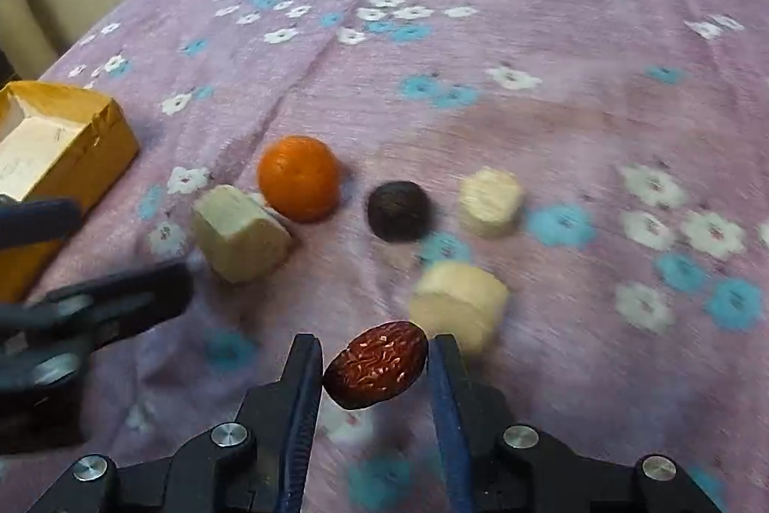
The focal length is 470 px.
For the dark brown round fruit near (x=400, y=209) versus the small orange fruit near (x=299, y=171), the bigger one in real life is the small orange fruit.
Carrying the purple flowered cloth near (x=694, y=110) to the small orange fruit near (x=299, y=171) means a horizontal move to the left in the frame.
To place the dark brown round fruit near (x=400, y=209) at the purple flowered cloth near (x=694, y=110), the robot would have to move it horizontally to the right in the image.
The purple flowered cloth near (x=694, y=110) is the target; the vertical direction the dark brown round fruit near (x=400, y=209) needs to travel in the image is up.
